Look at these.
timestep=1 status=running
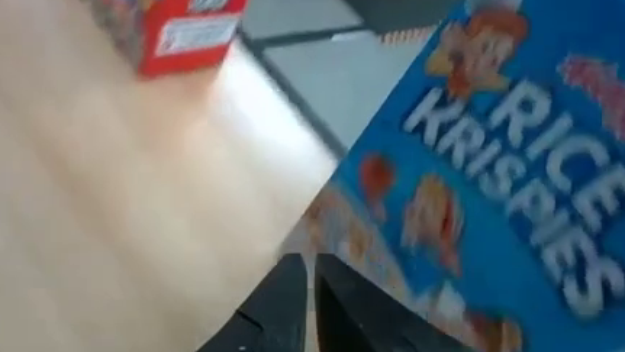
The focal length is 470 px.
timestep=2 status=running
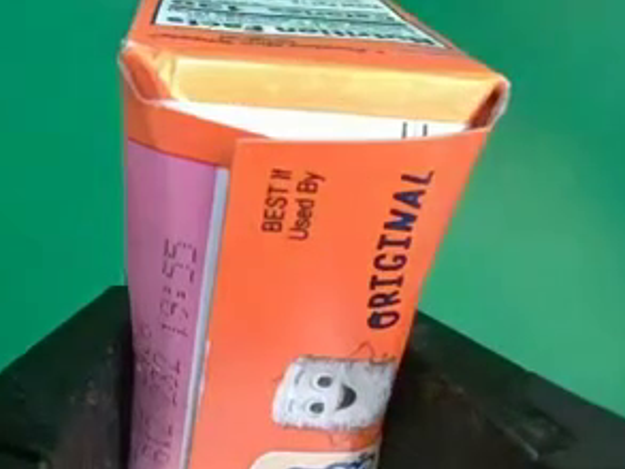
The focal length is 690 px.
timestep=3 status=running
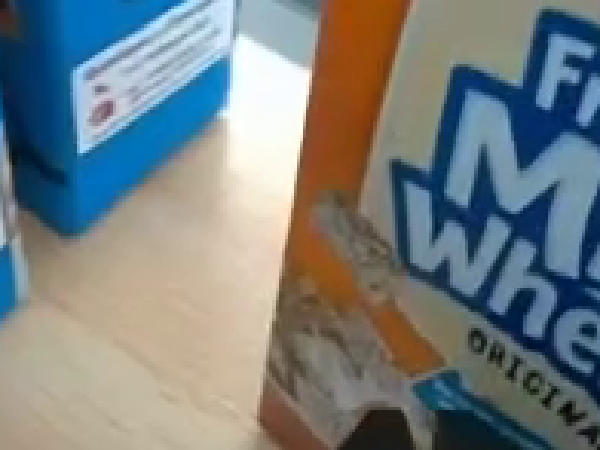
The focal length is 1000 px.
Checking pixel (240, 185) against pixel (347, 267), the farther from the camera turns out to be pixel (240, 185).
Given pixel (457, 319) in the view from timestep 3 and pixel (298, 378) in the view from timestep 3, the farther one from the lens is pixel (298, 378) in the view from timestep 3.
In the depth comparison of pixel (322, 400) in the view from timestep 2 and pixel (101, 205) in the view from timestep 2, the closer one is pixel (322, 400) in the view from timestep 2.
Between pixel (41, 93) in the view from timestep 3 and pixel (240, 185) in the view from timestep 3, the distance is 5 cm.
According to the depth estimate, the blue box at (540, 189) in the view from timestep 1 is 9 cm from the camera.
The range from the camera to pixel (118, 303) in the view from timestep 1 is 13 cm.
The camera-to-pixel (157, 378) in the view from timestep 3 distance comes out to 16 cm.
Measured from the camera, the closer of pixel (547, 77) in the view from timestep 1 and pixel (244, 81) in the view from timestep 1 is pixel (547, 77) in the view from timestep 1.
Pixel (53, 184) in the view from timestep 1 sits 15 cm from the camera.
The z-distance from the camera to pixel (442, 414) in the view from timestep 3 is 10 cm.
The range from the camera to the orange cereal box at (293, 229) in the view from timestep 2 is 7 cm.
